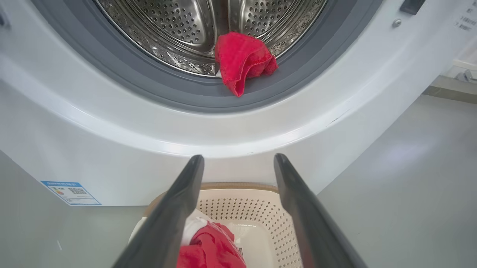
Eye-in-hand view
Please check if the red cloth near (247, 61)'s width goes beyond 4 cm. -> yes
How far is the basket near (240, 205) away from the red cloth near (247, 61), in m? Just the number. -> 0.293
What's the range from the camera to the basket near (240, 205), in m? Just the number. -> 0.384
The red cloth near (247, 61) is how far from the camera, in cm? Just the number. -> 22.3
